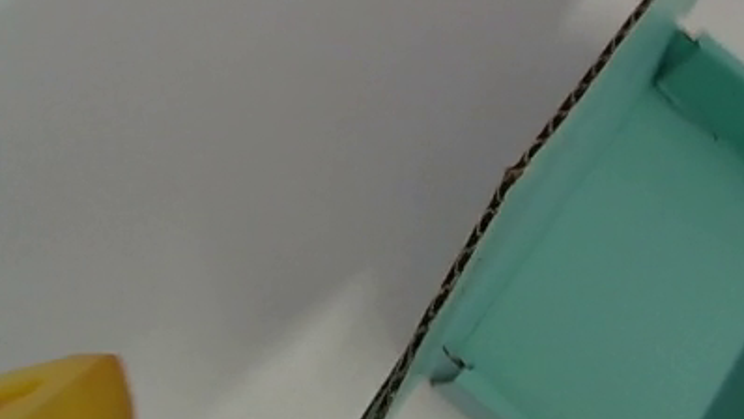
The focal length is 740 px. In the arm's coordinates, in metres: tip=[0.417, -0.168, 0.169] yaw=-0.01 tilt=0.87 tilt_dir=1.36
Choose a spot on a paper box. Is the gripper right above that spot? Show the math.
Paper box: at (683, 236)
Going straight down, the gripper lands at: (354, 406)
Error right in the image ≈ 0.120 m
Error up in the image ≈ 0.060 m
Image right, in the arm's axes = (cos(yaw), sin(yaw)) = (cos(-0.01), sin(-0.01)) = (1.000, -0.010)
Image up, in the arm's axes = (-sin(yaw), cos(yaw)) = (0.010, 1.000)
Move = error right × image right + error up × image up = 0.120 × (1.000, -0.010) + 0.060 × (0.010, 1.000) = (0.121, 0.059) m
New position = tip + move = (0.417, -0.168) + (0.121, 0.059) = (0.538, -0.109) m
Distance to move = √(0.121² + 0.059²) = 0.135 m
Lined up (within 0.02 m)? 0.135 ≥ 0.02, so no
